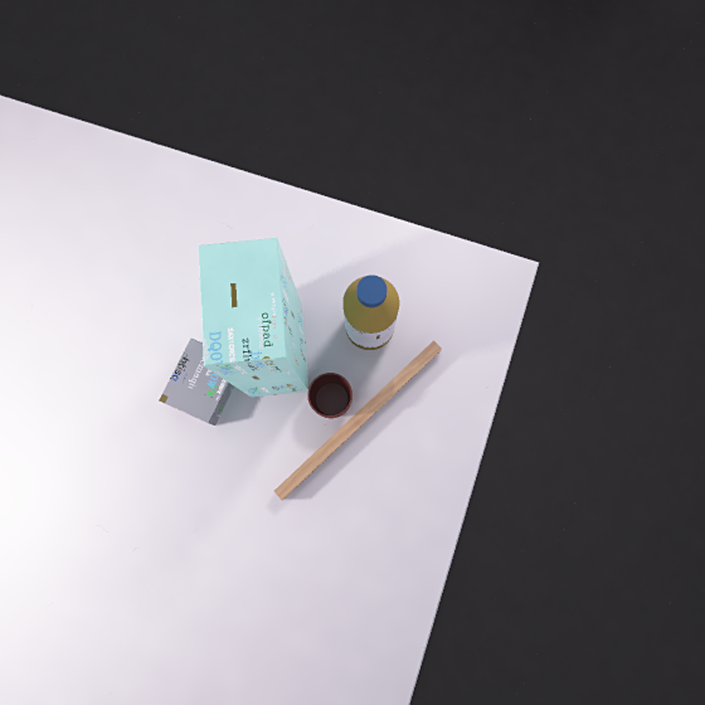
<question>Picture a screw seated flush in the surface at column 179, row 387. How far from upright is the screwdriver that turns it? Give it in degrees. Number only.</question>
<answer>0</answer>
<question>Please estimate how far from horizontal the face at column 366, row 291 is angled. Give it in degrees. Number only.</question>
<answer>1</answer>
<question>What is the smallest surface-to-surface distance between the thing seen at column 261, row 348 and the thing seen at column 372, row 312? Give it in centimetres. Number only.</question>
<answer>5.1</answer>
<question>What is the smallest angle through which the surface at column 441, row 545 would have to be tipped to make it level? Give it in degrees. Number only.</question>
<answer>0</answer>
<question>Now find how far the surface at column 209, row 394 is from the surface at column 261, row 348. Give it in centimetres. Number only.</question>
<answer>20.3</answer>
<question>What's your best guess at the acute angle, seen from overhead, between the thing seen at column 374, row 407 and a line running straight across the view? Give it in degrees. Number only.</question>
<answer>43</answer>
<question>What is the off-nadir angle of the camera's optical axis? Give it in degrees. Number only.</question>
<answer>12</answer>
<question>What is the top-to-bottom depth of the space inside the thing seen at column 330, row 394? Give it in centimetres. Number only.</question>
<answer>4.1</answer>
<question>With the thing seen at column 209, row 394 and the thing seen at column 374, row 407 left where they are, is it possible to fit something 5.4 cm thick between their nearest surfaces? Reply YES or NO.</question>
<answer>YES</answer>
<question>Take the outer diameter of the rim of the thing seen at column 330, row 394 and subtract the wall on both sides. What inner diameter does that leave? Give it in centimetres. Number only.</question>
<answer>4.7</answer>
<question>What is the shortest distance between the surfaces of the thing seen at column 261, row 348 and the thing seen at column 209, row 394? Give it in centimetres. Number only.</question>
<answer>0.5</answer>
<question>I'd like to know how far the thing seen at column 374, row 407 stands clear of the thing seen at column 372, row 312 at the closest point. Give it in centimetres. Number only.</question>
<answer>3.8</answer>
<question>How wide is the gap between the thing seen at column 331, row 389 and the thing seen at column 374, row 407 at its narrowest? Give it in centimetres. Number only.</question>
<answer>0.9</answer>
